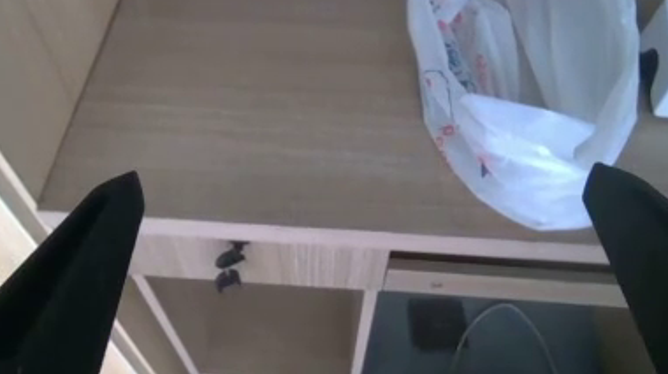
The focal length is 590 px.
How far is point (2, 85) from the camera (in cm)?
46.5
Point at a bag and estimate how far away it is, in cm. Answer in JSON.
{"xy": [524, 34], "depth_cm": 61.3}
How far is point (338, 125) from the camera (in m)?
0.580
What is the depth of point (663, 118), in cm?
58.7
